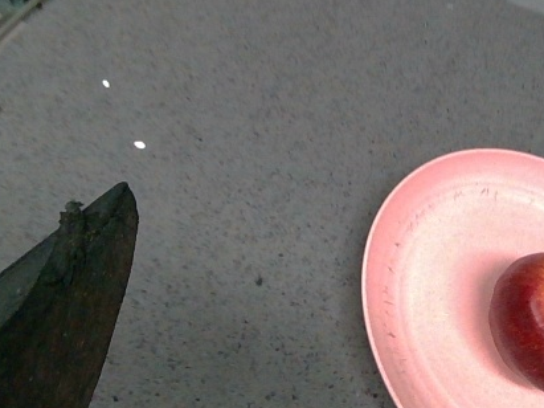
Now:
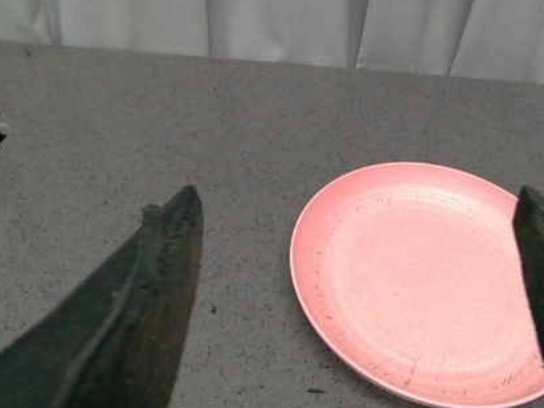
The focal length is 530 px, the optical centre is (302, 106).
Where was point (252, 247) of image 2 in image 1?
[319, 209]
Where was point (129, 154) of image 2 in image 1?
[200, 44]
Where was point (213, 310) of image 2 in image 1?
[259, 281]
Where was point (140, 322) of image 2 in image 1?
on the gripper
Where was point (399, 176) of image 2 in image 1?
[518, 169]
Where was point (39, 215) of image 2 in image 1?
[86, 98]
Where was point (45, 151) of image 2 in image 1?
[108, 15]
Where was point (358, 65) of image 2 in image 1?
out of view
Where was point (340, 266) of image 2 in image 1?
[419, 270]
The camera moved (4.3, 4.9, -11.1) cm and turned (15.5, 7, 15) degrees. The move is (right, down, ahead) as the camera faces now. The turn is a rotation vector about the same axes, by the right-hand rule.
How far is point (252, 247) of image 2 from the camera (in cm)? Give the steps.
Match in image 1: (319, 209)
Lens distortion: small
Corrected for the turn = (319, 209) rotated by (-15.5, -7, -15) degrees = (302, 369)
Shift in y = 369 − 247 = 122 px
Pixels from centre = 369 − 106 = 263 px
Depth = (focal length × move down − pixels from centre × move ahead) / shift = (530 × 4.9 − 263 × (-11.1)) / 122 = (2597 − (-2919.3)) / 122 = 5516.3 / 122 = 45.2 cm
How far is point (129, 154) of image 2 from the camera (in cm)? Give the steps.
Match in image 1: (200, 44)
Lens distortion: small
Corrected for the turn = (200, 44) rotated by (-15.5, -7, -15) degrees = (135, 226)
Shift in y = 226 − 154 = 72 px
Pixels from centre = 226 − 106 = 120 px
Depth = (focal length × move down − pixels from centre × move ahead) / shift = (530 × 4.9 − 120 × (-11.1)) / 72 = (2597 − (-1332)) / 72 = 3929 / 72 = 54.6 cm
